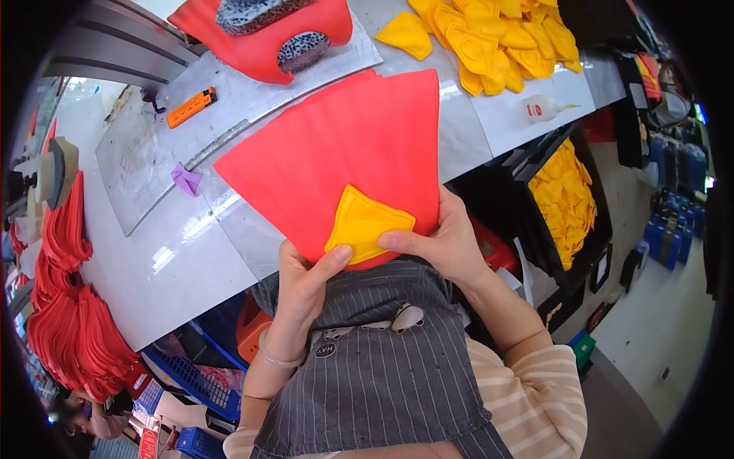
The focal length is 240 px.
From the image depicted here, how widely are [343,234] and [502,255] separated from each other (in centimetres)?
68.7

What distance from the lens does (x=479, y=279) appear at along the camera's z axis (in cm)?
22.5

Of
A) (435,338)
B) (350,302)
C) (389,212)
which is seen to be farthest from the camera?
(350,302)

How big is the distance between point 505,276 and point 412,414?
0.564 m

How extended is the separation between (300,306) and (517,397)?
0.233 metres

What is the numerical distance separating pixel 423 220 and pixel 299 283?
13.2cm

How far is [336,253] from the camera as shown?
0.686ft

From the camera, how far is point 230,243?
0.303m

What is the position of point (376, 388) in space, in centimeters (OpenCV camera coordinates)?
(1.2, 14.0, 18.9)

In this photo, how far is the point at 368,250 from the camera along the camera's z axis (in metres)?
0.218

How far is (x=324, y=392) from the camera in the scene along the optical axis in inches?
7.52

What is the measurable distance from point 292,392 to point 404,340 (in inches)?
5.31

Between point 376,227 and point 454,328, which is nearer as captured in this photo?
point 376,227

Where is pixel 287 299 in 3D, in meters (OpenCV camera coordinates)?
(-0.080, 0.063, 0.233)

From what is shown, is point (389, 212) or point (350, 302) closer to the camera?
point (389, 212)

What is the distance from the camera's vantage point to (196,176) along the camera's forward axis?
0.849 feet

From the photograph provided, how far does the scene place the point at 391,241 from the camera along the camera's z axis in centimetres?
20.4

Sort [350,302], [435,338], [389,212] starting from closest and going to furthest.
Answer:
[389,212]
[435,338]
[350,302]

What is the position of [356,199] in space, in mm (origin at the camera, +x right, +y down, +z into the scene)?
(-6, -33, 193)

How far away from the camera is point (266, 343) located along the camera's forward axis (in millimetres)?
260

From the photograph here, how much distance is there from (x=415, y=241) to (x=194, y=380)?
61.68 inches

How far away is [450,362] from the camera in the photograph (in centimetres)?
19.4

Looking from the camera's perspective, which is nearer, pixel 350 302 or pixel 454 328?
pixel 454 328
